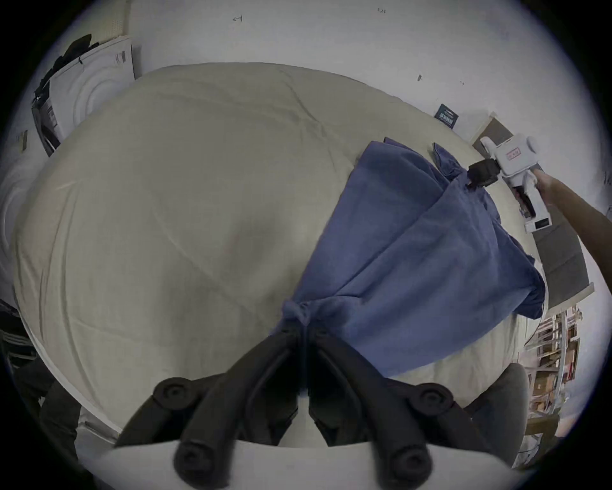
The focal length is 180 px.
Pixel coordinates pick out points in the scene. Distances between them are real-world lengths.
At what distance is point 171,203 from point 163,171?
50mm

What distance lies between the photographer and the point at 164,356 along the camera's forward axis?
82 mm

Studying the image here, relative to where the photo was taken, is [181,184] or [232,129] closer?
[181,184]

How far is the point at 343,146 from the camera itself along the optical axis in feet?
0.690

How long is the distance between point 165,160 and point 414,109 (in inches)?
40.97

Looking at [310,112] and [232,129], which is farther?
[310,112]

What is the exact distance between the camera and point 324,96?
1.039 feet

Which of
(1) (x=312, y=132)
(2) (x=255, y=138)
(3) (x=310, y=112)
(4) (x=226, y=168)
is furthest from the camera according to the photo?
(3) (x=310, y=112)

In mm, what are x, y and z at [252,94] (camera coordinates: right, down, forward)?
(-101, -282, 250)

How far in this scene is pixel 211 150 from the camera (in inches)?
6.25

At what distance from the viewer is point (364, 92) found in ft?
1.549

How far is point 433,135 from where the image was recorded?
1.429 ft

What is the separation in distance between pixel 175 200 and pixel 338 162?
0.173 meters

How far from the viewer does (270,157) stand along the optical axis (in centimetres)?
17.0

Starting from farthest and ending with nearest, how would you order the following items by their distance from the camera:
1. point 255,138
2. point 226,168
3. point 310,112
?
point 310,112 > point 255,138 > point 226,168

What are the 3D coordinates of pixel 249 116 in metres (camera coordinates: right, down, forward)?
(-0.080, -0.181, 0.203)

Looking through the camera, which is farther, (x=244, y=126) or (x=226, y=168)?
(x=244, y=126)

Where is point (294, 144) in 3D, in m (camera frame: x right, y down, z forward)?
(-0.014, -0.116, 0.188)

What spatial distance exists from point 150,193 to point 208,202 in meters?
0.065

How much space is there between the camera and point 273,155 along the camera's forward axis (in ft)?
0.565

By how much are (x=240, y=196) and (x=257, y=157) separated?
5.3 cm

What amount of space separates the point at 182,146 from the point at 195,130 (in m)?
0.037

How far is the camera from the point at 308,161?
0.180m
